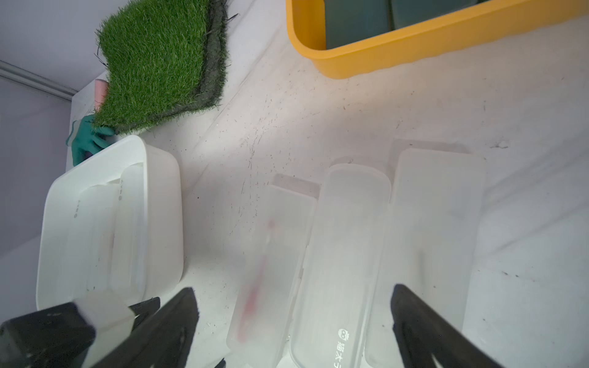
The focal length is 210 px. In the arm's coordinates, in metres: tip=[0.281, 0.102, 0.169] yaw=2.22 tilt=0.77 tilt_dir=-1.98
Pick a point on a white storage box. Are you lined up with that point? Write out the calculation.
White storage box: pixel (156, 265)
Where the gripper would land, going straight down: (351, 253)
Offset right in the picture ≈ -0.254 m
Offset up in the picture ≈ -0.024 m
Picture right, in the arm's axes = (cos(yaw), sin(yaw)) = (cos(2.22), sin(2.22)) = (-0.605, 0.797)
Picture up, in the arm's axes = (-sin(yaw), cos(yaw)) = (-0.797, -0.605)
Move = offset right * picture right + offset up * picture up = -0.254 * (-0.605, 0.797) + (-0.024) * (-0.797, -0.605) = (0.173, -0.188) m
Target = tip + move = (0.281, 0.102) + (0.173, -0.188) = (0.454, -0.086) m
Distance to move = sqrt(0.173^2 + (-0.188)^2) = 0.255 m
Lined up (within 0.02 m)? 0.255 >= 0.02, so no
